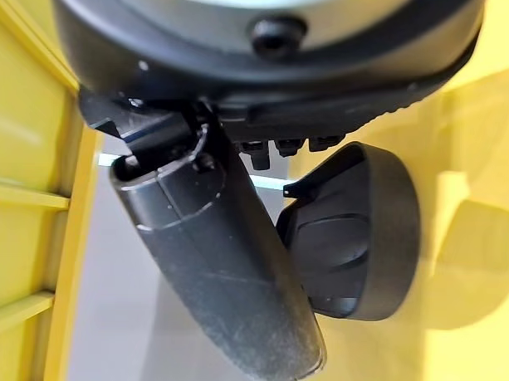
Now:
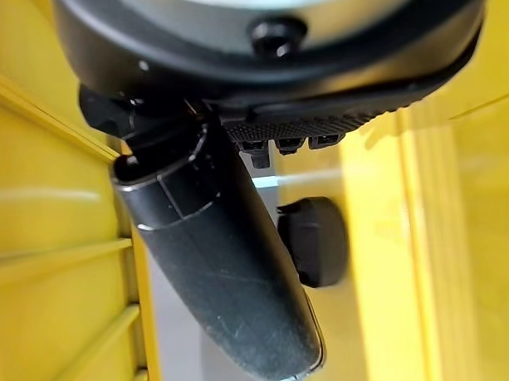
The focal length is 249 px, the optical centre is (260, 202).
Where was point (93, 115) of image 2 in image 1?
on the gripper
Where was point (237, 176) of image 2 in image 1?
on the gripper
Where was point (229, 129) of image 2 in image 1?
on the gripper
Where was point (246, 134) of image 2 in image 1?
on the gripper
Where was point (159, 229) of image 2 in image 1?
on the gripper
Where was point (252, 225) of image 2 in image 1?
on the gripper
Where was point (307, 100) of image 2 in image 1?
on the gripper
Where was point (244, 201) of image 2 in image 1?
on the gripper
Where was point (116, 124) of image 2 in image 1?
on the gripper
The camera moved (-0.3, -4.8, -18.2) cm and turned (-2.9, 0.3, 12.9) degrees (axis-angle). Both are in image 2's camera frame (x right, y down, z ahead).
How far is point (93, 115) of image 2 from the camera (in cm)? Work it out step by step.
Match in image 1: it moves with the camera, so can't triangulate
Depth ≈ 6.1 cm
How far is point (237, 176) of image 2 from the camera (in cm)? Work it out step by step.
Match in image 1: it moves with the camera, so can't triangulate
Depth ≈ 6.1 cm
